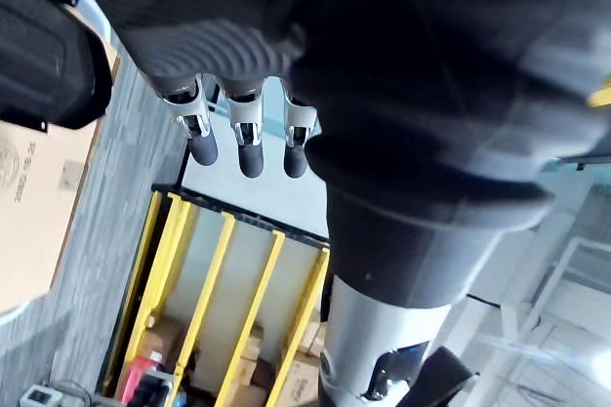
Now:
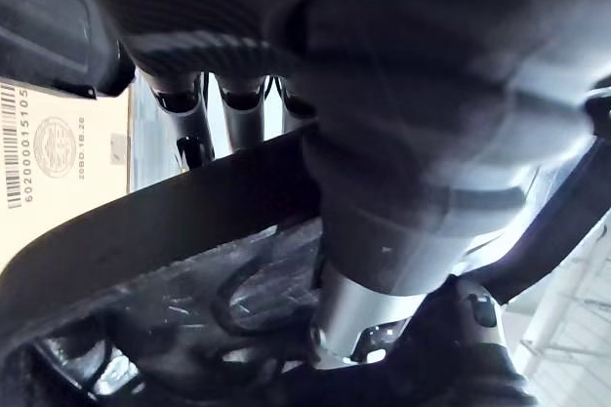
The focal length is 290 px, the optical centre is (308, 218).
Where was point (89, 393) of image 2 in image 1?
out of view
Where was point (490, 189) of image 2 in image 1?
on the gripper
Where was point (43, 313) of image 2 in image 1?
out of view
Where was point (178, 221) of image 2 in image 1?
moved
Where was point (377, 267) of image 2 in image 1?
on the gripper
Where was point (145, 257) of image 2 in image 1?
moved
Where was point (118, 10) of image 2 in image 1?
on the gripper
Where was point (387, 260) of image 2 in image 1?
on the gripper
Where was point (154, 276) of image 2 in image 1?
moved
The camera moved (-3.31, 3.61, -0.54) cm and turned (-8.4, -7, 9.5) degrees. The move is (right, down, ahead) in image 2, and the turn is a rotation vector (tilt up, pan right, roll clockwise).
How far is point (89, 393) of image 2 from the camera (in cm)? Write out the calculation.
Match in image 1: out of view, so can't triangulate
Depth ≈ 11.9 cm
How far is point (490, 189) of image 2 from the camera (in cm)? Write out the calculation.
Match in image 1: it moves with the camera, so can't triangulate
Depth ≈ 6.0 cm
